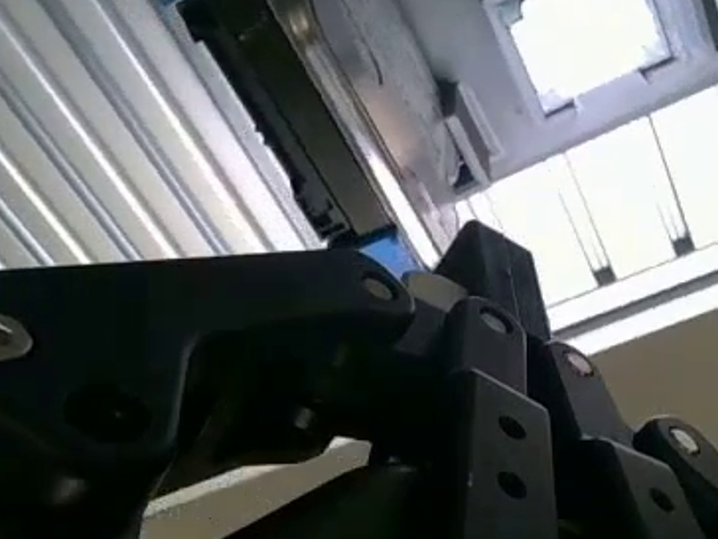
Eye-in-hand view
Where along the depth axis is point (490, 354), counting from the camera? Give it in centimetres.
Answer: 11 centimeters
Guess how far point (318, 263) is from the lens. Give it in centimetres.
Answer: 11 centimeters
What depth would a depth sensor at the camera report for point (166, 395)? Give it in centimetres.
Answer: 8 centimeters
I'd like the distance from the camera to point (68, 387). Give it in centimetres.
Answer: 7 centimeters
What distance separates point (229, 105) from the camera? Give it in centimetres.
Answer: 34 centimeters
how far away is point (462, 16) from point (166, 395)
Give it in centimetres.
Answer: 26 centimeters
